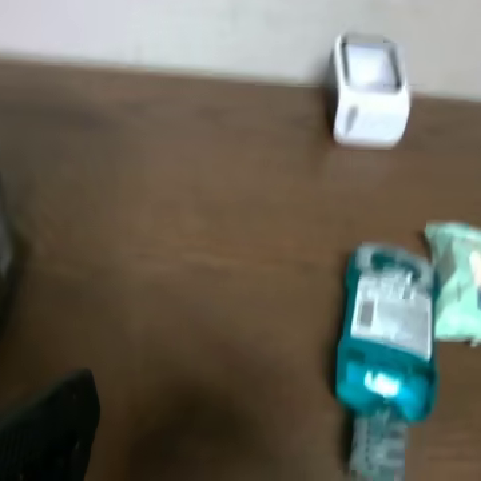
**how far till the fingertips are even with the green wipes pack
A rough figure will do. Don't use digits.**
Twenty-one centimetres

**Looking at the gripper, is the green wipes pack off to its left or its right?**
Right

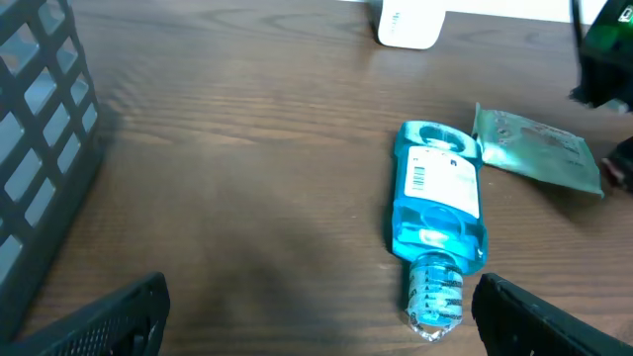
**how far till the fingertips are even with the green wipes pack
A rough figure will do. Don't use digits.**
Twenty-one centimetres

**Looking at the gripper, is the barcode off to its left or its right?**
Right

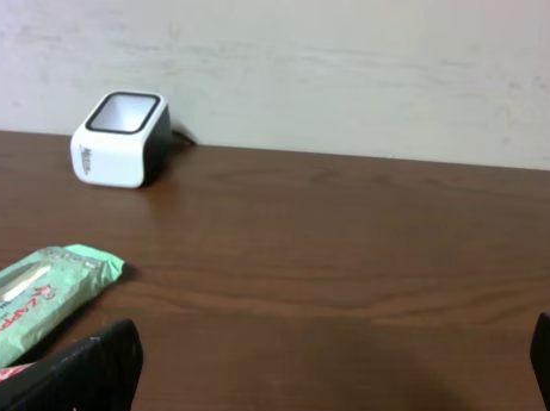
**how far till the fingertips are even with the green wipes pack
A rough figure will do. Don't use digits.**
Thirteen centimetres

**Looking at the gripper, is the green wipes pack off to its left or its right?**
Left

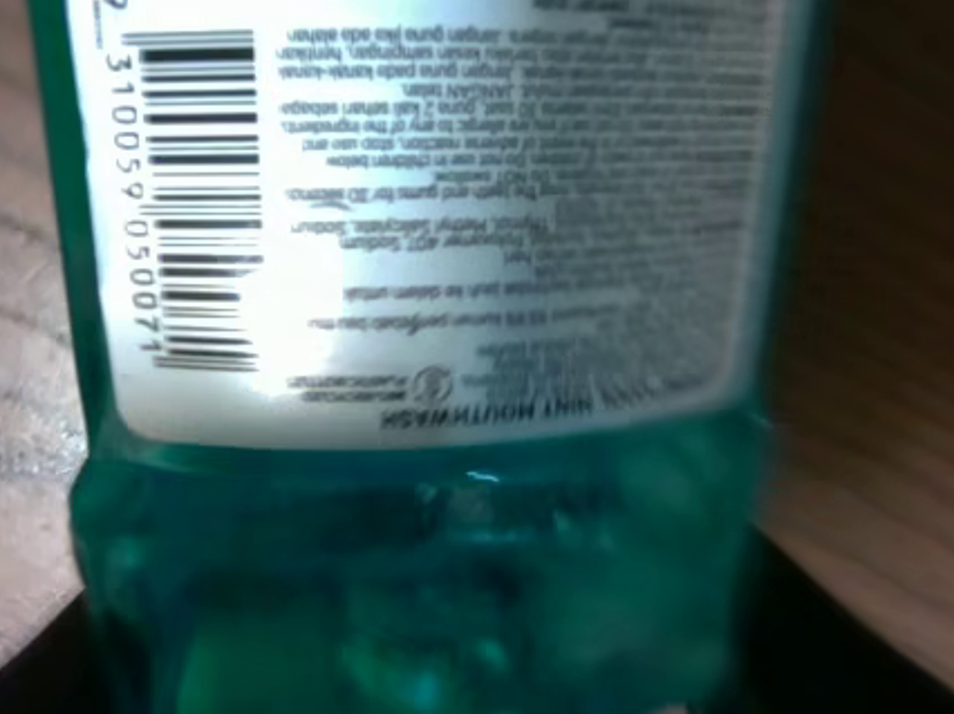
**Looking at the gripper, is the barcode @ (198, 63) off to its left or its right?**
Left

